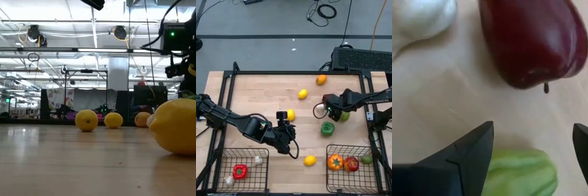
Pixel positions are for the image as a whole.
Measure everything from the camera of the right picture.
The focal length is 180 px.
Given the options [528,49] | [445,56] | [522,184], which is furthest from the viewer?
[445,56]

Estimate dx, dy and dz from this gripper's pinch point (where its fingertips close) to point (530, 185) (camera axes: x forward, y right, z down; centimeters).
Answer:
(1.5, 0.0, 4.3)

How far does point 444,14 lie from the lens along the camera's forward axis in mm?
111

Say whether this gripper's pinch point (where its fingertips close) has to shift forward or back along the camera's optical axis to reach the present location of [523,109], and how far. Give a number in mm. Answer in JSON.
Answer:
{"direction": "forward", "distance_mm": 62}

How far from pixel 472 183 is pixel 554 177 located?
9.4 cm

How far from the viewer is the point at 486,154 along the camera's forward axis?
90 mm

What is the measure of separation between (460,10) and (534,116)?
0.114 metres

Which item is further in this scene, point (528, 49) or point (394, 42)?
point (394, 42)

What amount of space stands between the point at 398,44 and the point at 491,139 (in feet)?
0.296

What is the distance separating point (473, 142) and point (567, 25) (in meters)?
0.083

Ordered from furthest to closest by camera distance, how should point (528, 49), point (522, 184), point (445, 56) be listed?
point (445, 56) → point (522, 184) → point (528, 49)

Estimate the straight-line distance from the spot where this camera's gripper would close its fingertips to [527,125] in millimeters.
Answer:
65

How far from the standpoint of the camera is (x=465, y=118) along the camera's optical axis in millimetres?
156

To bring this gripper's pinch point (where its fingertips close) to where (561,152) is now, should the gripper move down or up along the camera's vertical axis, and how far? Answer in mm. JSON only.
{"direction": "down", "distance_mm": 41}

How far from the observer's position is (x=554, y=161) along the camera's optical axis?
7.15 inches

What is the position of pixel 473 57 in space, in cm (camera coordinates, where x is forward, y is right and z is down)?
(15.3, -1.3, -3.4)

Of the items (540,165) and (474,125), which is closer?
(540,165)

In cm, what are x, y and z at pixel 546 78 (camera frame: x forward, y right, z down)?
(10.6, 3.5, -1.2)

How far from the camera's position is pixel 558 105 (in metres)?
0.176

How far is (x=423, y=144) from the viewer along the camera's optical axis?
151 millimetres

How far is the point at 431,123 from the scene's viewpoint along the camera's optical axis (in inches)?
5.94

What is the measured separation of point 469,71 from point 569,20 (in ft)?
0.287

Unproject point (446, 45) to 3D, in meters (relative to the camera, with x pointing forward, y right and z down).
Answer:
(0.148, -0.034, -0.042)

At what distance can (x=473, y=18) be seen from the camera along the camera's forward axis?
150 millimetres

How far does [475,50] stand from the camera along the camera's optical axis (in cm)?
15.3

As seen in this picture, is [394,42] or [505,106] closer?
[394,42]
